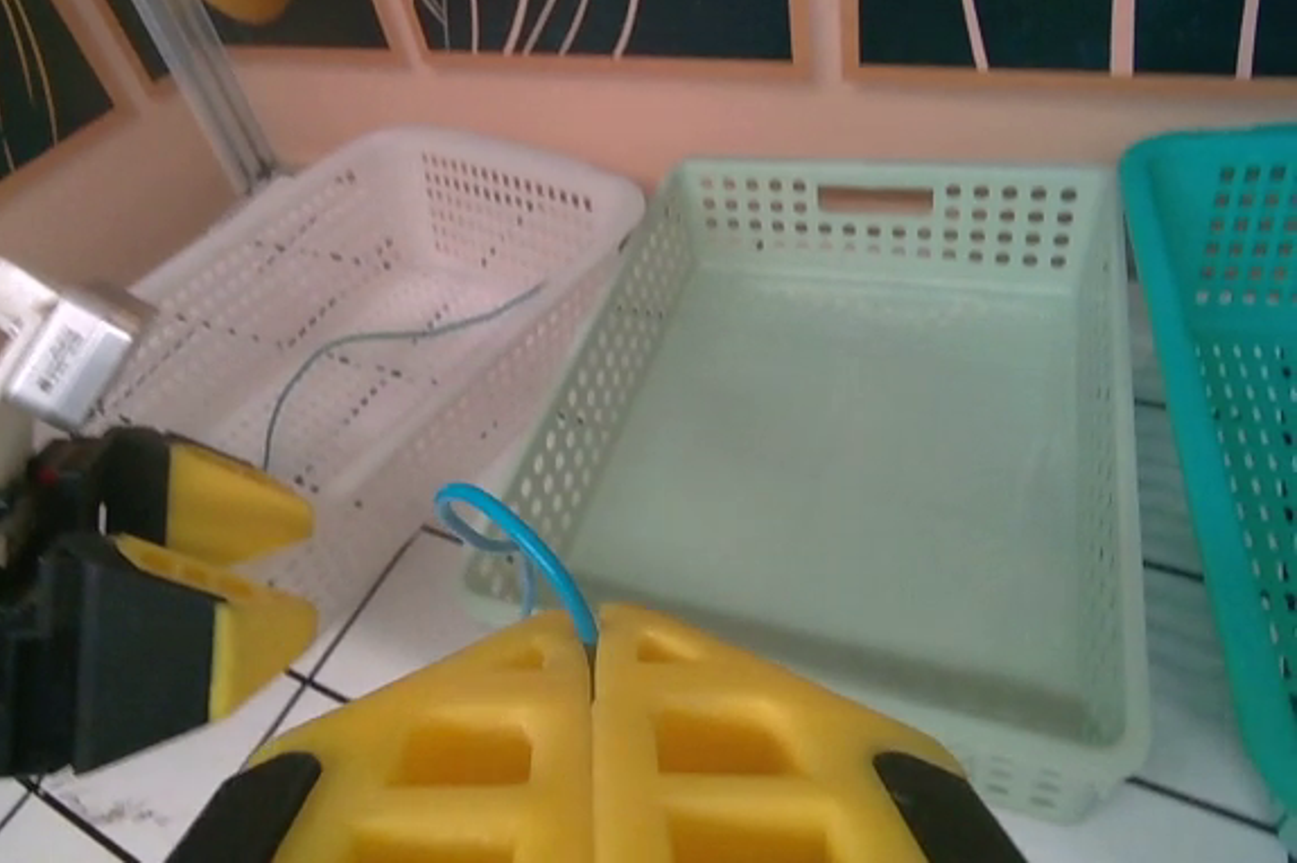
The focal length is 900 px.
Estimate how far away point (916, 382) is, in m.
0.499
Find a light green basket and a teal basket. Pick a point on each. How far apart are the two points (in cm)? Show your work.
Light green basket: pixel (837, 439), depth ≈ 48.3 cm
Teal basket: pixel (1210, 195), depth ≈ 44.8 cm
Difference across the image ≈ 22.1 cm
Depth difference = 48.3 - 44.8 = 3.5 cm
Straight-line distance = √(difference across the image² + depth difference²) = √(22.1² + 3.5²) = 22.4 cm
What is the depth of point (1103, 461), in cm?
37.1
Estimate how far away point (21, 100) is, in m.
0.742
